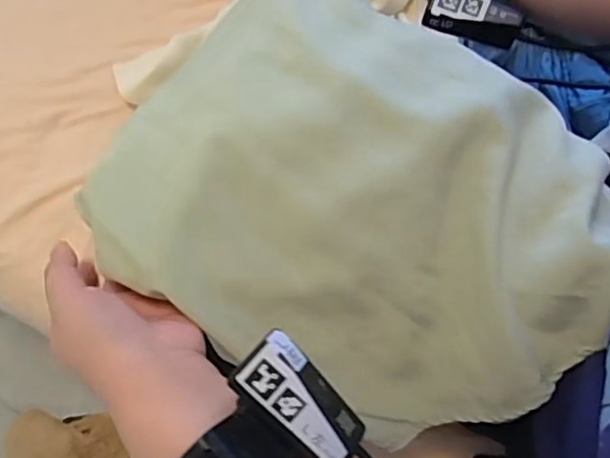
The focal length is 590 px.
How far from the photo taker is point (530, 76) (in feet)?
1.965

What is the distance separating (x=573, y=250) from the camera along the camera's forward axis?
330 mm

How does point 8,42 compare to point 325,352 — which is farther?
point 8,42

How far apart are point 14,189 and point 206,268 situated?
1.078 ft

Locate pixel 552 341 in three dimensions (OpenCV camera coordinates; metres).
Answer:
(0.149, 0.068, 0.351)

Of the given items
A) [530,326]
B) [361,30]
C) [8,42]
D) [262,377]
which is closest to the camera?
[262,377]

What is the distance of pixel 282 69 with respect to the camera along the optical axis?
0.370 meters

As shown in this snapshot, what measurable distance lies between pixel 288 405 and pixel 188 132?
0.171 metres

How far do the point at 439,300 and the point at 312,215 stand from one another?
98 millimetres

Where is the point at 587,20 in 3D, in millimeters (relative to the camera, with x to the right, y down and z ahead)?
(206, -152, 423)

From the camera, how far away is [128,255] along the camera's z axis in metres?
0.339

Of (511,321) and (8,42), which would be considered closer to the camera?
(511,321)

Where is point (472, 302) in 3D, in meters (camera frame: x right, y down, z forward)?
(0.103, 0.045, 0.359)

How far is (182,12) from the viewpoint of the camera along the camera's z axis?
64.6cm

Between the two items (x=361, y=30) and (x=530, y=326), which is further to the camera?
(x=361, y=30)

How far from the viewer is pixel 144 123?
36.2 cm

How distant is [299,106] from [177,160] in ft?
0.263

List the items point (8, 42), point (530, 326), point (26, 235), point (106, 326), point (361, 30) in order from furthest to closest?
point (8, 42) → point (26, 235) → point (361, 30) → point (530, 326) → point (106, 326)

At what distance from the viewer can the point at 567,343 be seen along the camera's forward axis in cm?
35.1

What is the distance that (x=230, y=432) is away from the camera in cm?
28.5

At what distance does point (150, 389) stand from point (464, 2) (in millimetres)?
336

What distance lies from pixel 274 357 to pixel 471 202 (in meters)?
0.158

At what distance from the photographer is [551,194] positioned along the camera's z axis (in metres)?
0.348
